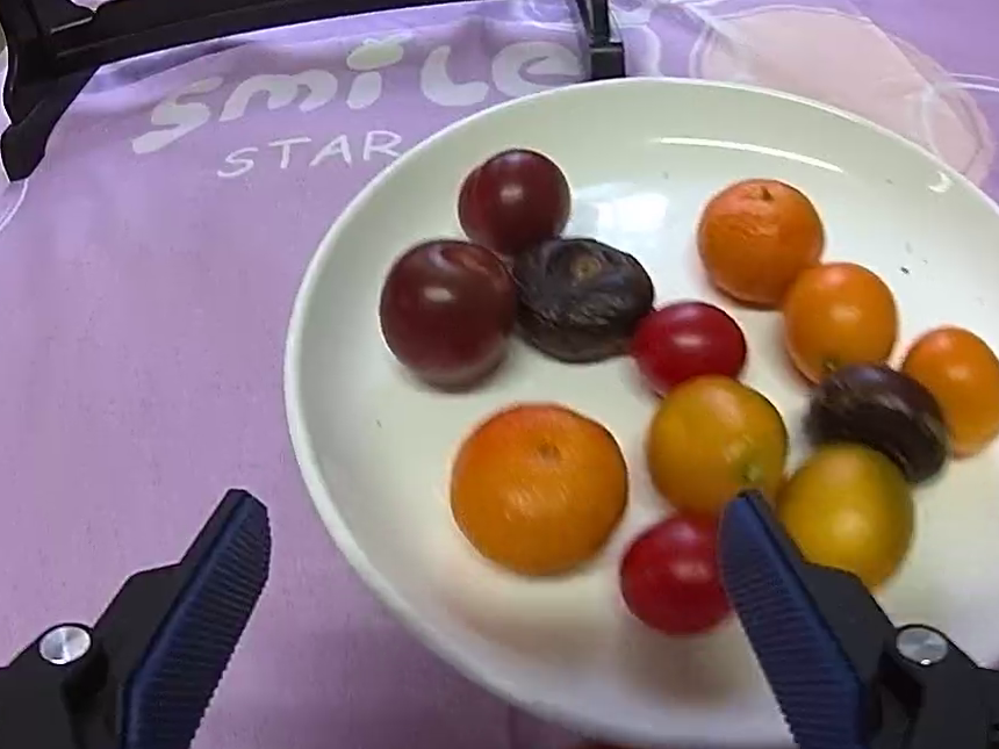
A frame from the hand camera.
width check, the dark wrinkled fruit near <583, 295> vs 30 mm: is it wider
Write 1 for yes and 0 for no.
1

How far off is the purple cloth near <22, 389> from the dark wrinkled fruit near <583, 295>, in mm?
About 215 mm.

The red tomato near <680, 343> vs the white plate near <641, 149>, which is nearer the lens?
The red tomato is in front.

How much distance separates the camera from the dark wrinkled fruit near <583, 295>, in mm?
Roughly 210 mm from the viewpoint.

